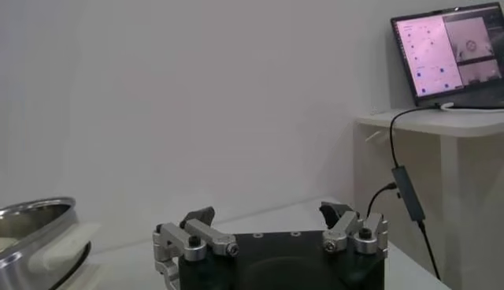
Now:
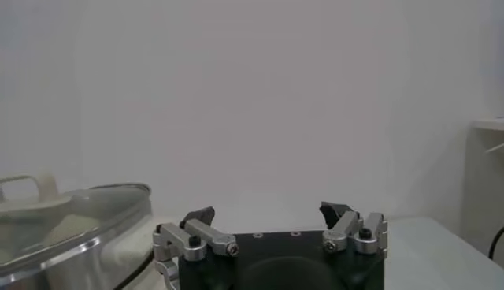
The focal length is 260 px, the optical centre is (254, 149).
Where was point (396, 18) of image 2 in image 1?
[293, 35]
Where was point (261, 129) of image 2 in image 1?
[183, 134]
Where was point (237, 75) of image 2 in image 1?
[157, 85]
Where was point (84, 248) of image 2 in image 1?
[5, 263]
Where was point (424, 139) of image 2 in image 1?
[323, 135]
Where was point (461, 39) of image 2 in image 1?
[342, 53]
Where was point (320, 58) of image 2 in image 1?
[232, 69]
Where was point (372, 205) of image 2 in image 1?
[287, 192]
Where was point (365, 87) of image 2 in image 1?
[272, 93]
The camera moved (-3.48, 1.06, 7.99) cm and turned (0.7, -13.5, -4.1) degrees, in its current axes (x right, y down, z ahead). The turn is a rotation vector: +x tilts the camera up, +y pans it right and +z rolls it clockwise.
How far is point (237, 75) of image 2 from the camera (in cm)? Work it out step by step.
Match in image 1: (157, 85)
Lens distortion: small
Without the rotation = (157, 85) rotated by (-0.7, 13.5, 4.1) degrees = (227, 87)
Disparity in y = 87 - 75 = 12 px
Pixels from centre = 87 - 149 = -62 px
Depth = (focal length * move down - pixels from centre * move ahead) / disparity = (260 * 1.06 - (-62) * 7.99) / 12 = (275.6 - (-495.38)) / 12 = 770.98 / 12 = 64.2 cm
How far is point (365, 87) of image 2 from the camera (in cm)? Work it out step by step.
Match in image 1: (272, 93)
Lens distortion: small
Without the rotation = (272, 93) rotated by (-0.7, 13.5, 4.1) degrees = (340, 98)
Disparity in x = 340 - 365 = -25 px
Pixels from centre = 340 - 254 = 86 px
Depth = (focal length * move right - pixels from centre * move ahead) / disparity = (260 * (-3.48) - 86 * 7.99) / (-25) = (-904.8 - 687.14) / (-25) = -1591.94 / (-25) = 63.7 cm
